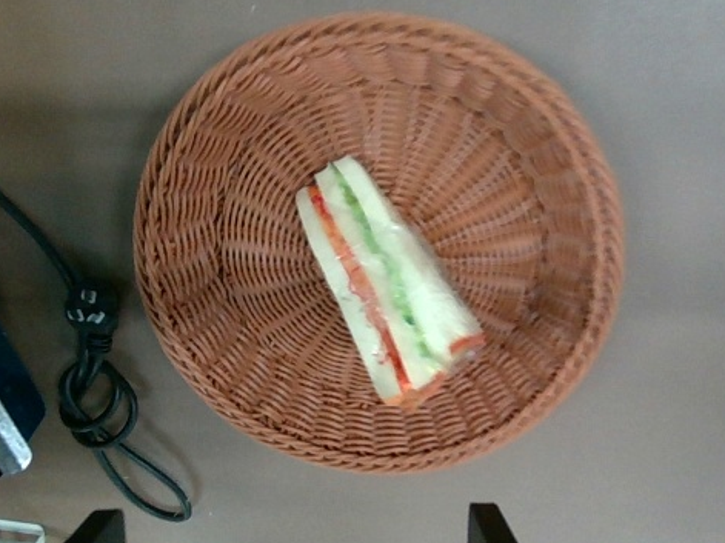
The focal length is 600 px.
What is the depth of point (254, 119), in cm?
36.0
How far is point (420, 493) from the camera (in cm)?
49.4
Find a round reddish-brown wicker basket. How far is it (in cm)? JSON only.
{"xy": [216, 234], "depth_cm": 40.2}
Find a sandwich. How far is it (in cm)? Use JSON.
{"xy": [385, 277], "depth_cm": 32.3}
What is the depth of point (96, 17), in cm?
35.9
